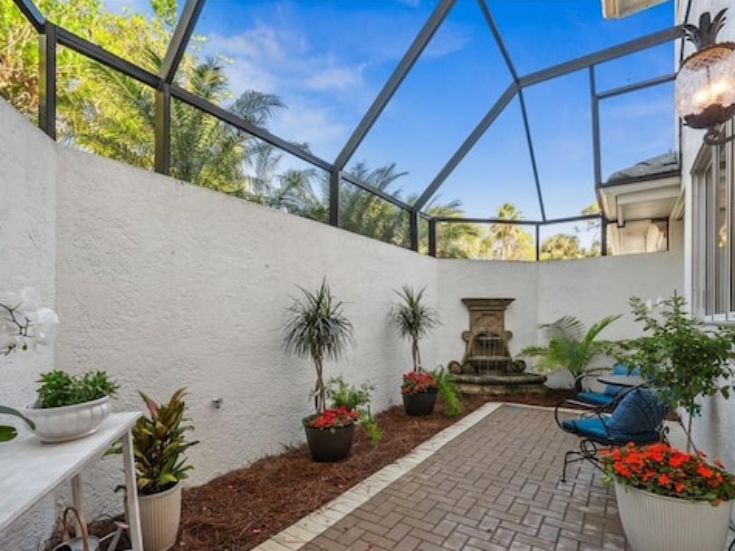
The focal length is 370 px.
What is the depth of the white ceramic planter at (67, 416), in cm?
161.6
